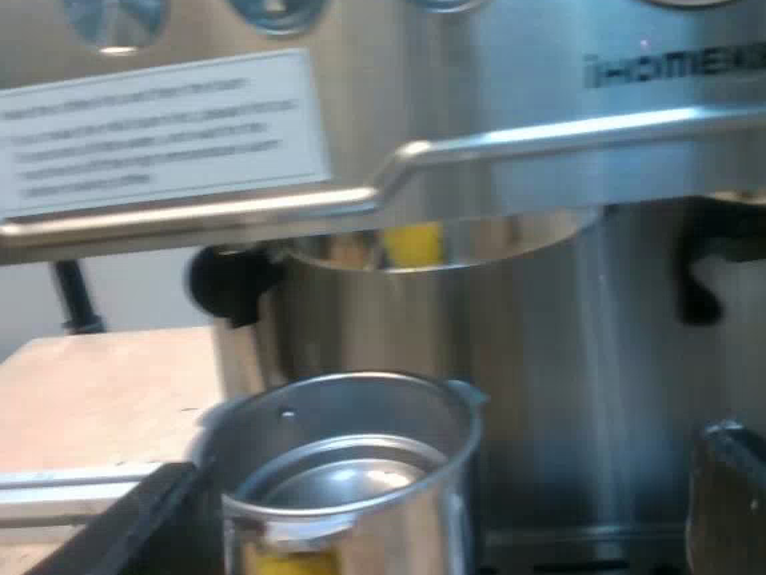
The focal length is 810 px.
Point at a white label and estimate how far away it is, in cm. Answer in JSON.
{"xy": [160, 128], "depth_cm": 15.8}
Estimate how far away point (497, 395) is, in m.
0.31
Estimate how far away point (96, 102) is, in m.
0.16
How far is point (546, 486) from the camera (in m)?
0.32
